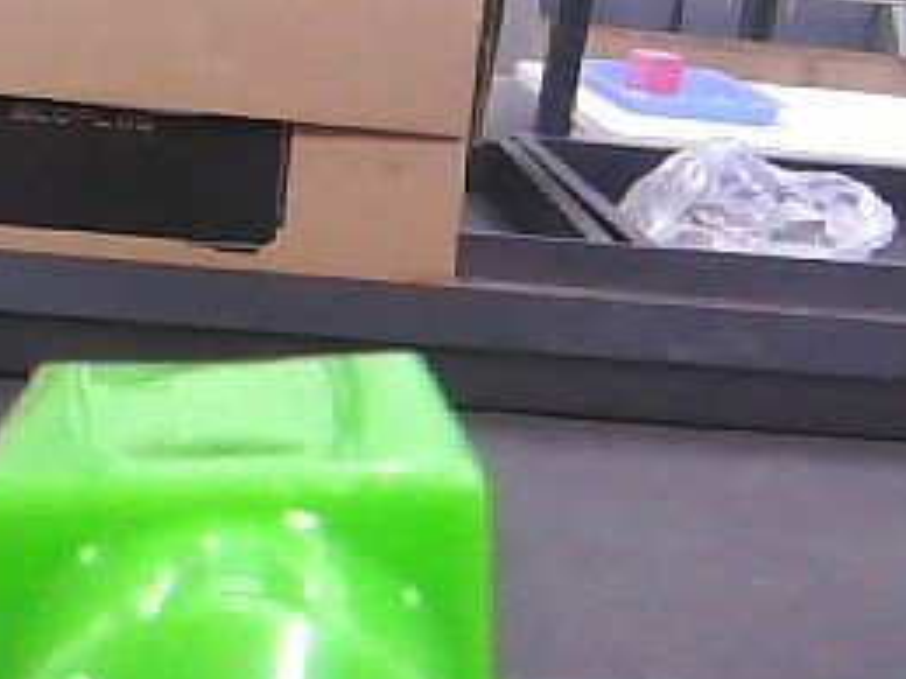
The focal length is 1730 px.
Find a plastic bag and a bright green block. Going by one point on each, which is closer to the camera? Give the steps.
Plastic bag: at (725, 197), depth: about 172.5 cm
Bright green block: at (229, 561), depth: about 9.2 cm
Compare the depths: 9.2 < 172.5
Closer: bright green block
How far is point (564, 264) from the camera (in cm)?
129.3
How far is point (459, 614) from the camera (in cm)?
9.8
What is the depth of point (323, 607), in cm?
9.0
